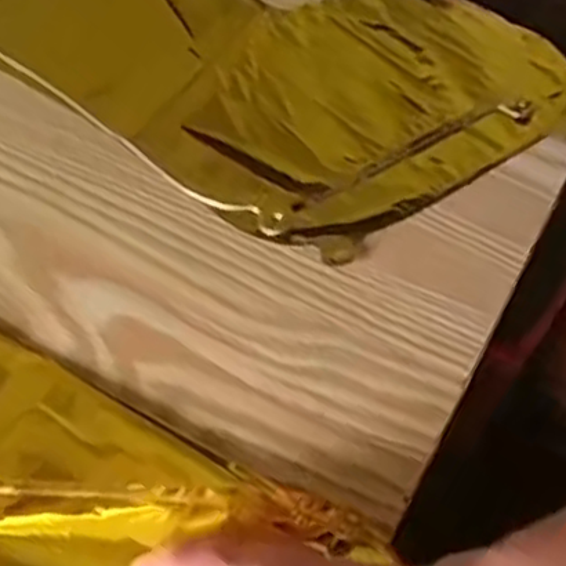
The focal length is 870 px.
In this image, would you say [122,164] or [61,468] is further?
[122,164]

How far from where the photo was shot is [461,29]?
0.49 m

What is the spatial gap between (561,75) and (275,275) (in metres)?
0.21

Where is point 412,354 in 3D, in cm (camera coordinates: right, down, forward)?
(5.5, 3.0, 37.9)

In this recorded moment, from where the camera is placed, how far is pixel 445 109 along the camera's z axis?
464 mm

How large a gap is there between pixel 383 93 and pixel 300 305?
0.476ft

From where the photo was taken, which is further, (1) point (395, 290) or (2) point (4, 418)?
(1) point (395, 290)

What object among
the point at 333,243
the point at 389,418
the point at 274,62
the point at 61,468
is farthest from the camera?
the point at 274,62

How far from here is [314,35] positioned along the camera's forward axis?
0.49 meters

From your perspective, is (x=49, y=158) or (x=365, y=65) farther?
(x=365, y=65)

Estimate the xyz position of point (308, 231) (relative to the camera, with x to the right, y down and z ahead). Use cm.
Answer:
(1.2, -2.4, 40.9)

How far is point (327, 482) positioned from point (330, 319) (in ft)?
0.25

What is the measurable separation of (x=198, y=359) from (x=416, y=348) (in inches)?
3.70

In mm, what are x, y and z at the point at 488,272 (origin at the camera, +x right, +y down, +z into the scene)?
(93, -5, 407)

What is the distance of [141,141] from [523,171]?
19.4 cm

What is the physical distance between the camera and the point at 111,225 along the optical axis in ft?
1.32

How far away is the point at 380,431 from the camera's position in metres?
0.36

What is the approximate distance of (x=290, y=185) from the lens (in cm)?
42.3

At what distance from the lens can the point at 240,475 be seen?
334 millimetres

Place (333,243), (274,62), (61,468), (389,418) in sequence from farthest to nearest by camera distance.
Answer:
(274,62)
(333,243)
(389,418)
(61,468)

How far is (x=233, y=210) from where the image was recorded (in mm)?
415

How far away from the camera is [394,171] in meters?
0.44

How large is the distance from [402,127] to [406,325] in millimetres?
120
